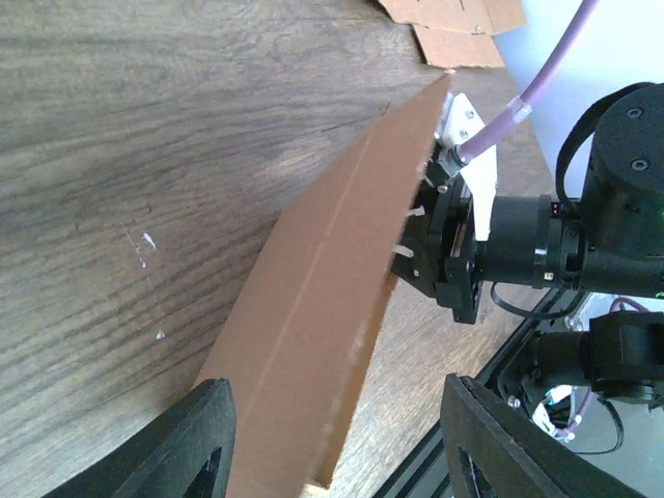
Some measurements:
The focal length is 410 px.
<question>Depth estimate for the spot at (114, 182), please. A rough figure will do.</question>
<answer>about 267 mm</answer>
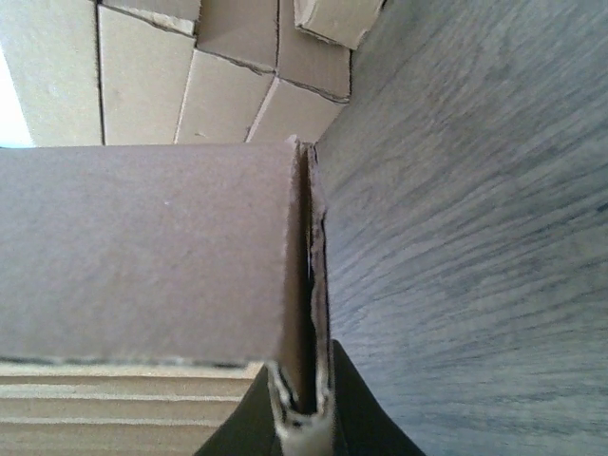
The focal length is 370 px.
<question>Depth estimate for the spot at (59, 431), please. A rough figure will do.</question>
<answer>about 133 mm</answer>
